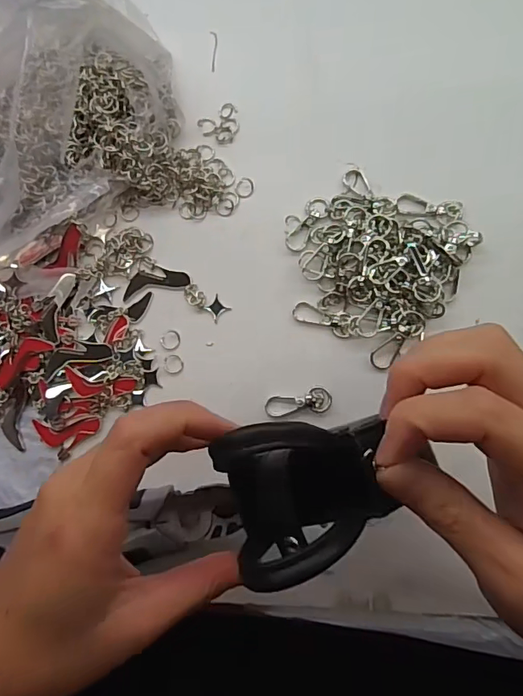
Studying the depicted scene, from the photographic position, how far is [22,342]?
1.012 ft

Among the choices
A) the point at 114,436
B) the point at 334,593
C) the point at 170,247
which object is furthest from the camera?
the point at 170,247

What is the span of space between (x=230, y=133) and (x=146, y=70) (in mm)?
68

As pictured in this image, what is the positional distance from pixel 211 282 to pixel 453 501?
193 millimetres

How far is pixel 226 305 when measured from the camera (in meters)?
0.31

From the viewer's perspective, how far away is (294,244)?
0.31 m

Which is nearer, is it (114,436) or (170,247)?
(114,436)

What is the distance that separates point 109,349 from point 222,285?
8.5 centimetres

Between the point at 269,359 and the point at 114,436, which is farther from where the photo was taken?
the point at 269,359

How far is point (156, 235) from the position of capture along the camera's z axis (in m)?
0.32

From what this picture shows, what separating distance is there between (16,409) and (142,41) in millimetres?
252

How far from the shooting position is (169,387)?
0.30 metres

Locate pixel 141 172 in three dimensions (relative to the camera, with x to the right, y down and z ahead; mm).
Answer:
(-78, -114, 294)

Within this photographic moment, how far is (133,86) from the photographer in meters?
0.29

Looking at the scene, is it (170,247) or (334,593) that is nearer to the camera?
(334,593)

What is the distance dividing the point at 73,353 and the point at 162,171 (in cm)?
13.4

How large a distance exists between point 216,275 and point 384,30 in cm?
21.6

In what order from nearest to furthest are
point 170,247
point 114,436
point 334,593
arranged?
1. point 114,436
2. point 334,593
3. point 170,247

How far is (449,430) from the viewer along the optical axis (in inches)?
6.34

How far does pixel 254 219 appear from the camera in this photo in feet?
1.02

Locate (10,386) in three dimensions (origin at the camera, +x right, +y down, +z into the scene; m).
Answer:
(-0.169, 0.025, 0.309)

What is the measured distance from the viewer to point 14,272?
0.31 meters

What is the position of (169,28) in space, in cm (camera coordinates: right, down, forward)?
(-6.8, -23.5, 33.0)
